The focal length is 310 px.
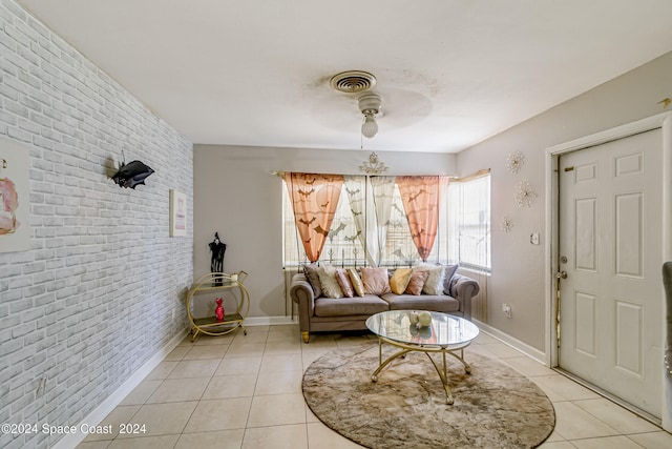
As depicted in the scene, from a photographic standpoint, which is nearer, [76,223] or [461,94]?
[76,223]

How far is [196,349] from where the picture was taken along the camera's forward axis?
11.5ft

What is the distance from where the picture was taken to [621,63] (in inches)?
85.1

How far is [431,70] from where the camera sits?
2258 mm

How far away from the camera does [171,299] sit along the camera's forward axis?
11.6 feet

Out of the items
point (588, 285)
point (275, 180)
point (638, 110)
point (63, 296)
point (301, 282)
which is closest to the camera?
point (63, 296)

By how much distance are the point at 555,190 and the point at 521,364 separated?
1.75 meters

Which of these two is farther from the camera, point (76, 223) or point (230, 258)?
point (230, 258)

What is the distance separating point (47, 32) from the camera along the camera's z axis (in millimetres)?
1788

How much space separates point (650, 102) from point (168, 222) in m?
4.38

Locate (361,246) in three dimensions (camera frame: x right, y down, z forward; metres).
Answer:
(0.39, 0.34, 4.66)

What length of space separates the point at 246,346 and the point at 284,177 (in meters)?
2.27

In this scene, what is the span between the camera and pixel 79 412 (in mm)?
2004

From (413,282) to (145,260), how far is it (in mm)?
3137

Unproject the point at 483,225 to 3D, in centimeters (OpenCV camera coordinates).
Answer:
(200, 1, 415)

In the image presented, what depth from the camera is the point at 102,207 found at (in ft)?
7.44

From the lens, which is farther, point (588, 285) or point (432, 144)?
point (432, 144)

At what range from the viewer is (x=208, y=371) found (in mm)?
2963

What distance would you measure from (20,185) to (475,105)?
132 inches

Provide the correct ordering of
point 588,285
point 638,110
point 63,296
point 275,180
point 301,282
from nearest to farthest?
point 63,296 → point 638,110 → point 588,285 → point 301,282 → point 275,180

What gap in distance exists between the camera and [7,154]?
4.98 feet

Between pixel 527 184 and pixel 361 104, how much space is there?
200cm

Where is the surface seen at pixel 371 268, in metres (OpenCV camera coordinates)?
(0.50, 0.62, 4.34)
